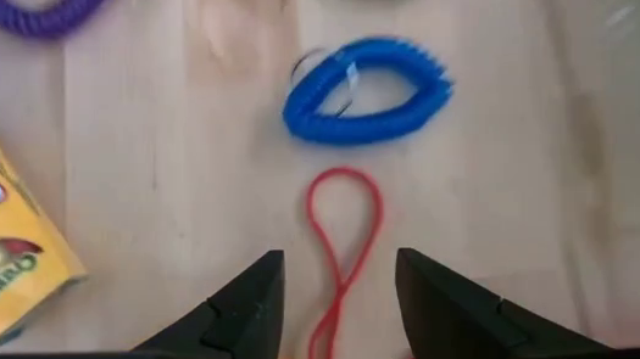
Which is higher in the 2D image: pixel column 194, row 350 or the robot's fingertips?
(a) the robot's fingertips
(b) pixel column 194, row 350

(a) the robot's fingertips

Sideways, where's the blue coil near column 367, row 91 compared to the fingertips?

Right by 0.9 centimeters.

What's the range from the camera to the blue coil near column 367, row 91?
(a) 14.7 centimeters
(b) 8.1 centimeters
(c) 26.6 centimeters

(a) 14.7 centimeters

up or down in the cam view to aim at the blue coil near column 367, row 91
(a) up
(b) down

(a) up

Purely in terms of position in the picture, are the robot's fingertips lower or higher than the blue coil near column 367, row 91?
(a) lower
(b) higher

(a) lower

